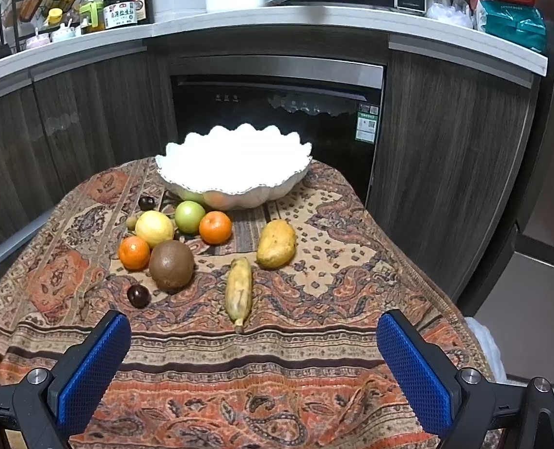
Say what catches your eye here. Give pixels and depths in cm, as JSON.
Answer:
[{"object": "brown kiwi", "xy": [171, 265], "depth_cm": 33.5}, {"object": "dark plum", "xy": [138, 296], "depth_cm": 31.8}, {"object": "white scalloped bowl", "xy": [234, 168], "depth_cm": 59.8}, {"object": "mango", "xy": [277, 244], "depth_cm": 38.1}, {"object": "banana", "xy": [239, 290], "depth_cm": 32.7}, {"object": "built-in oven", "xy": [278, 114], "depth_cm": 69.5}]

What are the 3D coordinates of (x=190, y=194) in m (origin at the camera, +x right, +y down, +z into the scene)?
(-0.130, -0.046, 0.438)

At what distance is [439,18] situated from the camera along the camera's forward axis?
526 mm

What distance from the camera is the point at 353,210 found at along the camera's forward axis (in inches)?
19.58

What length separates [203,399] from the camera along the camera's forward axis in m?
0.239

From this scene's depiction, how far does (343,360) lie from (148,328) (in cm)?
21.4

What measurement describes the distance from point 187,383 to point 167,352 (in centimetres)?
4.3

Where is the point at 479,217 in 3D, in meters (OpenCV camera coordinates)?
(0.481, -0.016, 0.590)

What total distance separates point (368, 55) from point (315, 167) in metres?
0.268

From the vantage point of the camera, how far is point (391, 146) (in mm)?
612

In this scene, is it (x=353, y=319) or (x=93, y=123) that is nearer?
(x=353, y=319)

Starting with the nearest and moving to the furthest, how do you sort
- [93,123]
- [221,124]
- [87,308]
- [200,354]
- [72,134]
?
1. [200,354]
2. [87,308]
3. [72,134]
4. [93,123]
5. [221,124]

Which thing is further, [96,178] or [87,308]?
[96,178]

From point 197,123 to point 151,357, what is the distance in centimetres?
70.3

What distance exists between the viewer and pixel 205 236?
41.5cm

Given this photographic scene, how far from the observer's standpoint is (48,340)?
0.862 feet

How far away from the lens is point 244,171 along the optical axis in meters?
0.591

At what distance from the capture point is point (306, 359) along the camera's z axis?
0.278m
